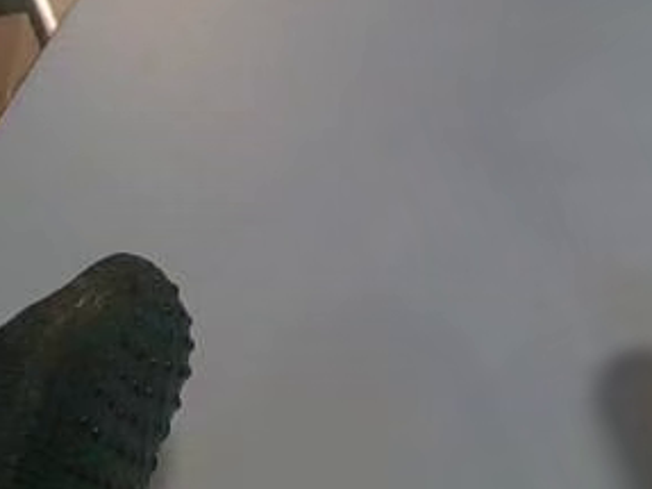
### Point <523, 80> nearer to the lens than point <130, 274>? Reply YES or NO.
NO

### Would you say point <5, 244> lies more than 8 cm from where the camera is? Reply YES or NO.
YES

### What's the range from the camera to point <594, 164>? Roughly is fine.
16 cm

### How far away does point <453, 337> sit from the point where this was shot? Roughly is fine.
14 cm

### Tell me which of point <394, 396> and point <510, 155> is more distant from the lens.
point <510, 155>

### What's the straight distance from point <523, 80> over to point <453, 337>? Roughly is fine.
7 cm

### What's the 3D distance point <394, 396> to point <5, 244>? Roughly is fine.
8 cm

